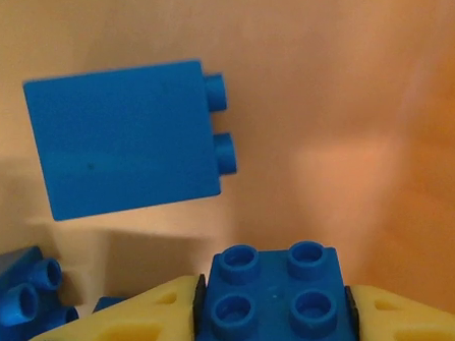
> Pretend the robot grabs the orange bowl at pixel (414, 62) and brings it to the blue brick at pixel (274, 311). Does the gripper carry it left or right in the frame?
left
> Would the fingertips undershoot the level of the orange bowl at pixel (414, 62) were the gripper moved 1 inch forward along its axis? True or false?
true
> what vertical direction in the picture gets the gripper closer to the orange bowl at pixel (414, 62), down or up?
up
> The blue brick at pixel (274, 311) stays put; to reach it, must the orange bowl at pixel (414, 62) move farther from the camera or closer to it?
closer
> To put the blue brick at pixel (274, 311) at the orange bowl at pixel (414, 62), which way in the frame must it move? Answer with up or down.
up
